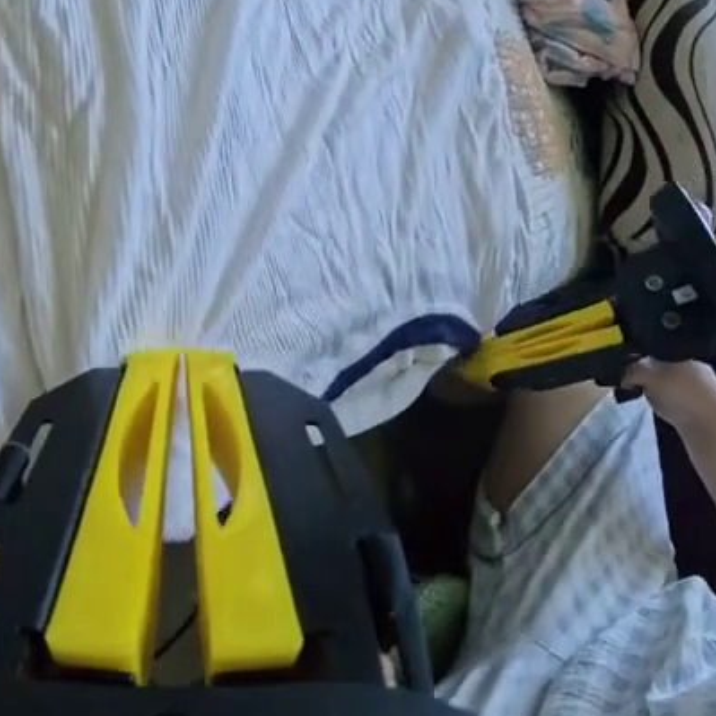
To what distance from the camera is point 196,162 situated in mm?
230

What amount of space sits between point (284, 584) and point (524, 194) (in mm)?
578

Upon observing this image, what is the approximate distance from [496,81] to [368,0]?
0.775 feet

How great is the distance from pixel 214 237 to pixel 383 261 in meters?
0.142

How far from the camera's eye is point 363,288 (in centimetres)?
33.5

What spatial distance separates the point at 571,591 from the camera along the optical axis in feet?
1.363

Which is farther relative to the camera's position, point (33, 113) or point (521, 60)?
point (521, 60)

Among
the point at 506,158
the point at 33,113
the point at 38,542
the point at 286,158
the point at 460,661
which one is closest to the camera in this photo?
the point at 38,542

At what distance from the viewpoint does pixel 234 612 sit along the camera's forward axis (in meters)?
0.064

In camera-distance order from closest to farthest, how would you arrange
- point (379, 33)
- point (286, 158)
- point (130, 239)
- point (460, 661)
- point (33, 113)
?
1. point (33, 113)
2. point (130, 239)
3. point (286, 158)
4. point (379, 33)
5. point (460, 661)

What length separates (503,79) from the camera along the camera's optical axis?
56.4cm

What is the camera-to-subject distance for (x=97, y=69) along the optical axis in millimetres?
184

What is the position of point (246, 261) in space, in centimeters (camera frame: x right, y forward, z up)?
(-5.7, 25.5, 5.1)

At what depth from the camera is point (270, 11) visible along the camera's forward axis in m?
0.269

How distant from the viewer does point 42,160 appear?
0.167 m

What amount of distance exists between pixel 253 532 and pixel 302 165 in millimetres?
254

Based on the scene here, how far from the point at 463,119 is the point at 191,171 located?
0.316 m

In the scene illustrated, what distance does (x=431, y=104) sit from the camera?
405mm

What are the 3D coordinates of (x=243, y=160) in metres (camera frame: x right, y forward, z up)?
(-0.057, 0.254, 0.107)

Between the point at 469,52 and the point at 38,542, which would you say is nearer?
the point at 38,542

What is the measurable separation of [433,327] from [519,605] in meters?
0.264

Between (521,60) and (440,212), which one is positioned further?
(521,60)

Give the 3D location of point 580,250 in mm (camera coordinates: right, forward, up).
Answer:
(368, 794, 165)
